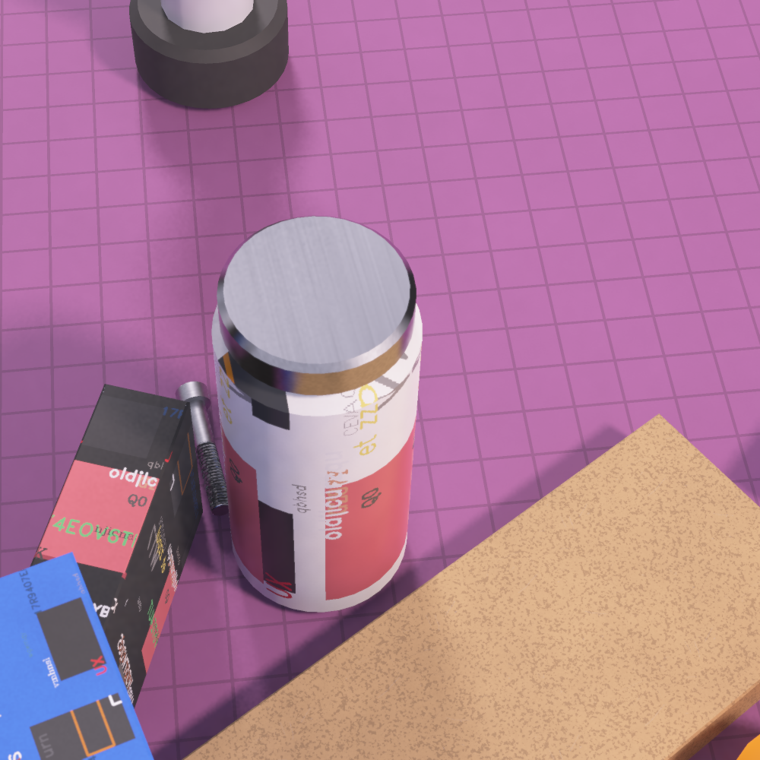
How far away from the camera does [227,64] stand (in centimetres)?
71.5

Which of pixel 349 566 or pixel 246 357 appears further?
pixel 349 566

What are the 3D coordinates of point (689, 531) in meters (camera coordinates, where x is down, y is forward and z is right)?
(0.053, 0.595, 0.109)

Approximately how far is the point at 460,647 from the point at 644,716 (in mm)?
64

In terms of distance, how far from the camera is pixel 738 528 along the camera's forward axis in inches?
23.46

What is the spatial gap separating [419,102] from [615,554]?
9.83 inches

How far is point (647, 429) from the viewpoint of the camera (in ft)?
2.03

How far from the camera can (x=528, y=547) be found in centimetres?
58.9

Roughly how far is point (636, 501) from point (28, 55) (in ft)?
1.14

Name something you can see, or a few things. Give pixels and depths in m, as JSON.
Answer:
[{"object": "jar", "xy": [318, 408], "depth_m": 0.491}, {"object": "bolt", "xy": [205, 445], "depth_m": 0.629}]

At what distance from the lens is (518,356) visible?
0.67 metres

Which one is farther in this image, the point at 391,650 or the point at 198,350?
the point at 198,350

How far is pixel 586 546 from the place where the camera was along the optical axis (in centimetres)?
59.0

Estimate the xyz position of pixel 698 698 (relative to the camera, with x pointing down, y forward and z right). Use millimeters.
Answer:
(105, 559, 106)

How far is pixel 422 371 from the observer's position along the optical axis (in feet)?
2.17

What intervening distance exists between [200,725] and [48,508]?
10.4 centimetres

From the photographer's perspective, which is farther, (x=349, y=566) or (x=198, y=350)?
(x=198, y=350)

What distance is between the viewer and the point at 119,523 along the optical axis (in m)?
0.54
